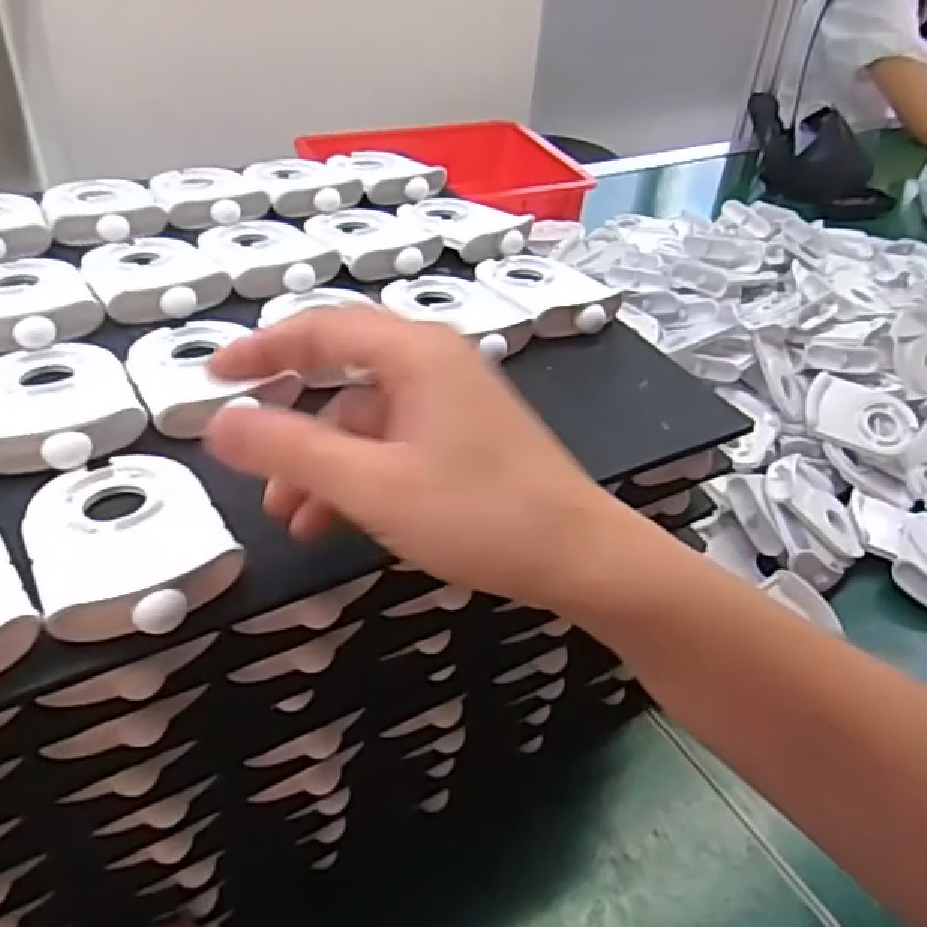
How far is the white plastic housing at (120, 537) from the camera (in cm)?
28.8
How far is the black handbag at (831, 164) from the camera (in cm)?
126.6
